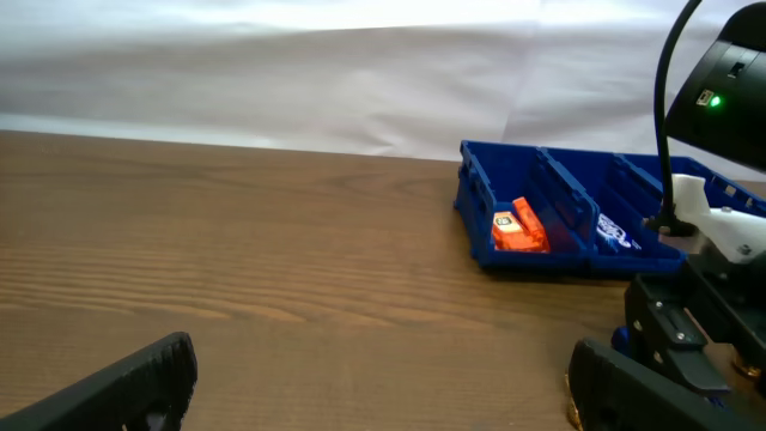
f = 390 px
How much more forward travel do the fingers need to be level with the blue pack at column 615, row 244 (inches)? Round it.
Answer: The blue pack at column 615, row 244: 12 inches.
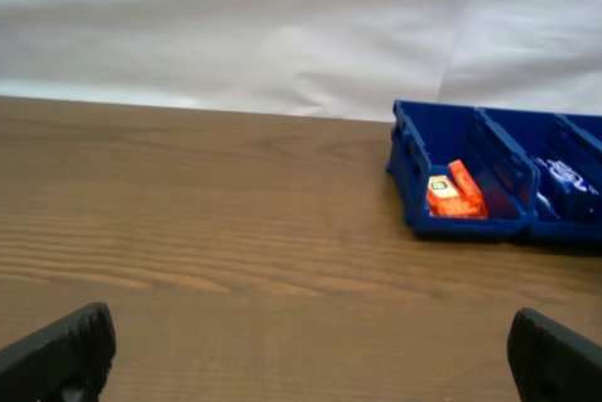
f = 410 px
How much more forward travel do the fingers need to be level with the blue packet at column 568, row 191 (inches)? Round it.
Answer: The blue packet at column 568, row 191: 12 inches.
